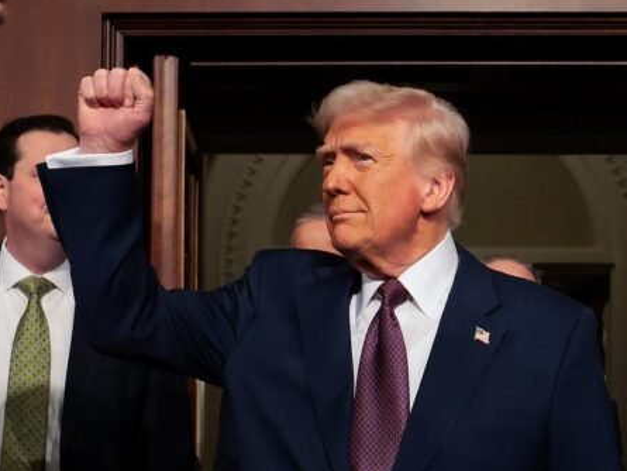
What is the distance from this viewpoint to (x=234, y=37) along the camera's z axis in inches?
165

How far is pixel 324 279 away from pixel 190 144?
5.64 feet

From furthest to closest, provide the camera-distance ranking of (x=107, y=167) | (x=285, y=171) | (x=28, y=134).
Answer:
(x=285, y=171), (x=28, y=134), (x=107, y=167)

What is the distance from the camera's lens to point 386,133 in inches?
119

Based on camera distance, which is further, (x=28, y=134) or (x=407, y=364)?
(x=28, y=134)

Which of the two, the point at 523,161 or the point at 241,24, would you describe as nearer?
the point at 241,24

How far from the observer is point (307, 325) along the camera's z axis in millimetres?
2851

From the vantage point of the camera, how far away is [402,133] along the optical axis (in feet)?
9.94

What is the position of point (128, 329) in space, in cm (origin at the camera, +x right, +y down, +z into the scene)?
(-34, 17, 276)

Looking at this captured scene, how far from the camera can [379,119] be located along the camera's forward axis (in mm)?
3049

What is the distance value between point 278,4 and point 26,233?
1.06m

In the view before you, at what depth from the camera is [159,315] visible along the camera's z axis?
2819 mm

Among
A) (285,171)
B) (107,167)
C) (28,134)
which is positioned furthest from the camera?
(285,171)

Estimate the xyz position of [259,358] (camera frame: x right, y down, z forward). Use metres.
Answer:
(-0.10, 0.23, 2.82)

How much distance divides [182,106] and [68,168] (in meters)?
1.76

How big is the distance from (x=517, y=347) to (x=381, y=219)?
0.35 metres

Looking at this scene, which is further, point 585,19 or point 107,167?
point 585,19

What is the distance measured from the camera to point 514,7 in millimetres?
4135

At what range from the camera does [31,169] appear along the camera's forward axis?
3.62 m

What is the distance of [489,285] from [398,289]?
6.9 inches

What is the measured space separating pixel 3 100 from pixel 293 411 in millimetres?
1739

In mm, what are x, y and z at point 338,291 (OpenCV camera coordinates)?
(49, 107, 2918)

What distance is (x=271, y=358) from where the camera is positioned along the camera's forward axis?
9.24ft
